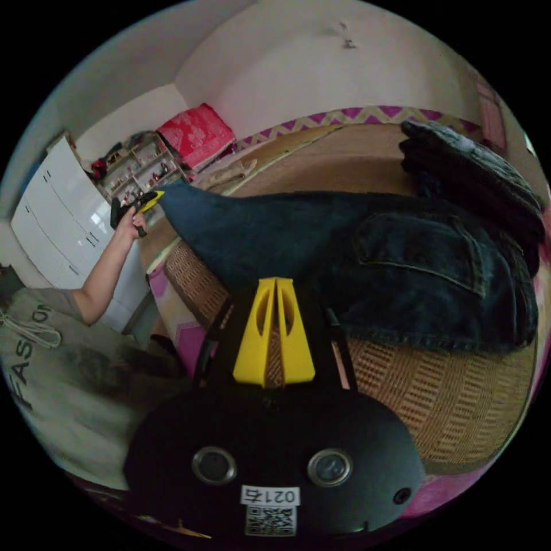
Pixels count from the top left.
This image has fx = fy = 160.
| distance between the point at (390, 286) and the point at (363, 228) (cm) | 12.4 |
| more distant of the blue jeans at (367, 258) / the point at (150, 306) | point at (150, 306) |
